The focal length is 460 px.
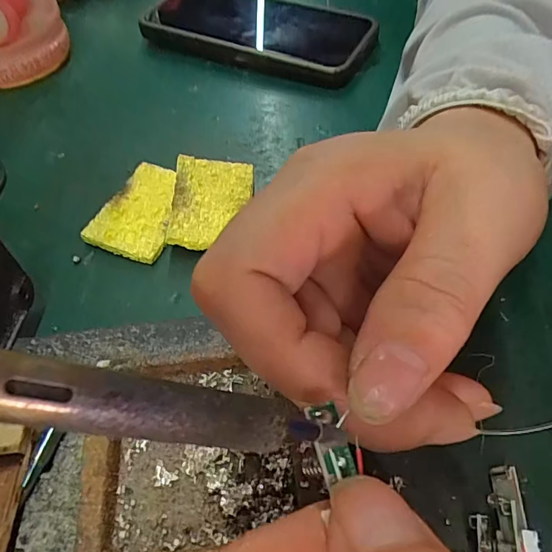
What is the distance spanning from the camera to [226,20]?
1.052ft

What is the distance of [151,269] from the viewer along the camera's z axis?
212mm

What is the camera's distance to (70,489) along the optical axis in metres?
0.146

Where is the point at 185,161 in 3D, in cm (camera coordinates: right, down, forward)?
(-4.5, -5.7, 22.9)

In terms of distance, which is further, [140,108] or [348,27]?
[348,27]

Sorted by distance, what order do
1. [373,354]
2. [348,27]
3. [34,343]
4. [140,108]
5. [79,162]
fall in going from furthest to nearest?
[348,27] → [140,108] → [79,162] → [34,343] → [373,354]

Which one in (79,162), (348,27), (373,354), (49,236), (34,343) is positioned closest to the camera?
(373,354)

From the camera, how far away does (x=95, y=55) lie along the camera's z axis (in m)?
0.327

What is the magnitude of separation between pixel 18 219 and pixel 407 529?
233 mm

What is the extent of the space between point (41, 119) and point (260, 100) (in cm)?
13.6

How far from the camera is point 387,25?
1.261 ft

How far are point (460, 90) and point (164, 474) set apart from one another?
0.533 feet

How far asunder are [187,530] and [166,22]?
0.999 feet

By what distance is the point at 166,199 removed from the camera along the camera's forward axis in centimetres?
23.0

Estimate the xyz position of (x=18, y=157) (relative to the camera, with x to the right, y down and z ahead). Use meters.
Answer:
(-0.146, -0.067, 0.264)

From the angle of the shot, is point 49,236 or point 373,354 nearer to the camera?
point 373,354

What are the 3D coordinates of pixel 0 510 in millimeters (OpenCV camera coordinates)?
(-80, 68, 135)

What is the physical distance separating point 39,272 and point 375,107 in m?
0.200

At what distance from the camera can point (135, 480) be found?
15.5cm

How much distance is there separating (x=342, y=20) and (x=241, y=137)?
132 mm

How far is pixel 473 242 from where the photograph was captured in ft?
0.321

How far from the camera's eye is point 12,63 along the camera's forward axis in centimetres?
28.8

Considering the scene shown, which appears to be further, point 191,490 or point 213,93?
point 213,93
